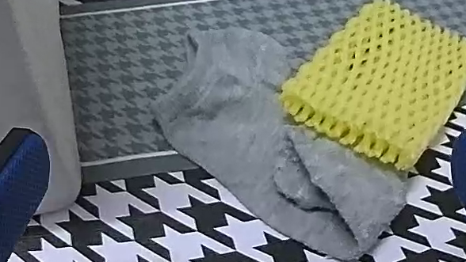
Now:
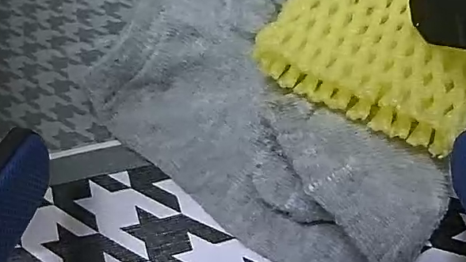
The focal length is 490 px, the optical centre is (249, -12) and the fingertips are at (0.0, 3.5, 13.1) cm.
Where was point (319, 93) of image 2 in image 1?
[322, 126]
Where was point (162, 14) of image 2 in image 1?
[212, 66]
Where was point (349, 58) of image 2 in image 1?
[345, 103]
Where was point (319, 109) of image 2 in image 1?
[320, 137]
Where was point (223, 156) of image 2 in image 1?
[253, 164]
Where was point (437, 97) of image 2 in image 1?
[403, 131]
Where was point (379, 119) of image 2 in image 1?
[362, 144]
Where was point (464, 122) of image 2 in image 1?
[420, 149]
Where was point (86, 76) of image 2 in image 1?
[156, 104]
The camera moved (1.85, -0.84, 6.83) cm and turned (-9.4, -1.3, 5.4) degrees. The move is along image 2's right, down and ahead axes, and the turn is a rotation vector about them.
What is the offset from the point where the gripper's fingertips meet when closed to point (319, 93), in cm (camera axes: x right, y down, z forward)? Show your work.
Match in image 1: (322, 126)
Lens distortion: small
Corrected for the turn = (322, 126) rotated by (9.4, 1.3, -5.4) degrees = (340, 35)
Parallax in y = 35 - 93 = -58 px
Pixels from centre = 35 - (-12) = 47 px
Depth = (focal length * move down - pixels from centre * move ahead) / parallax = (490 * (-0.84) - 47 * 6.83) / (-58) = (-411.6 - 321.01) / (-58) = -732.61 / (-58) = 12.6 cm
Right of the camera = (x - centre x) * depth / focal length = (319 - 249) * 12.6 / 490 = 1.8 cm
Down from the camera = (y - centre y) * depth / focal length = (93 - (-12)) * 12.6 / 490 = 2.7 cm
Offset = (right, down, depth) - fingertips = (1.8, 2.7, 12.6) - (0.0, 3.5, 13.1) = (1.8, -0.8, -0.5) cm
Would closing now pinch that exact spot? yes
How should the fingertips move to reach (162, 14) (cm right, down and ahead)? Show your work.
Match in image 1: (212, 66)
Lens distortion: small
Corrected for the turn = (212, 66) rotated by (9.4, 1.3, -5.4) degrees = (227, -12)
Parallax in x = 227 - 162 = 65 px
Pixels from centre = 227 - 249 = -22 px
Depth = (focal length * move right - pixels from centre * move ahead) / parallax = (490 * 1.85 - (-22) * 6.83) / 65 = (906.5 - (-150.26)) / 65 = 1056.76 / 65 = 16.3 cm
Right of the camera = (x - centre x) * depth / focal length = (162 - 249) * 16.3 / 490 = -2.9 cm
Down from the camera = (y - centre y) * depth / focal length = (14 - (-12)) * 16.3 / 490 = 0.9 cm
Offset = (right, down, depth) - fingertips = (-2.9, 0.9, 16.3) - (0.0, 3.5, 13.1) = (-2.9, -2.6, 3.2) cm
Would closing now pinch that exact spot? no
